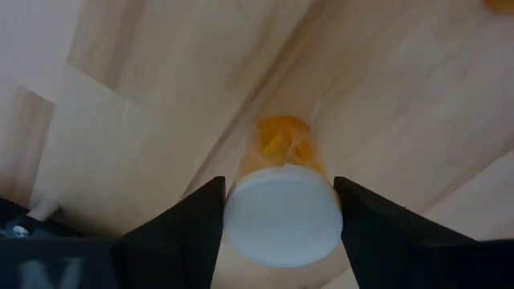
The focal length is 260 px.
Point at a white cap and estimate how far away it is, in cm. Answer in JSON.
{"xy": [283, 217], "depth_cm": 9.5}
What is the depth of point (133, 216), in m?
0.195
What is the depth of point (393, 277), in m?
0.068
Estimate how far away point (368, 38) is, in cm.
12.6
